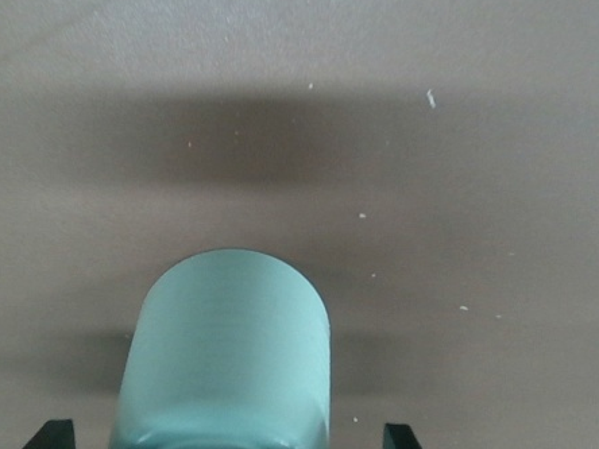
Depth estimate for the surface at (355, 192), please.
[a] 352 mm [b] 186 mm [c] 664 mm
b
How far away does the mint cup seen at (225, 420) sit from the point where this was shot?
[a] 115 mm [b] 81 mm
a
Report the depth value at the surface at (595, 264).
[a] 407 mm [b] 49 mm [c] 201 mm [d] 99 mm
c
Report the depth value at the surface at (537, 298).
[a] 203 mm [b] 439 mm [c] 946 mm
a
What distance separates the surface at (4, 351) from the camera?
[a] 196 mm [b] 378 mm
a
What's the camera depth reading for the surface at (368, 294)?
[a] 1553 mm [b] 199 mm [c] 783 mm [d] 394 mm
b
What's the distance to the surface at (568, 82) from the camera position?
[a] 85 mm [b] 180 mm
b
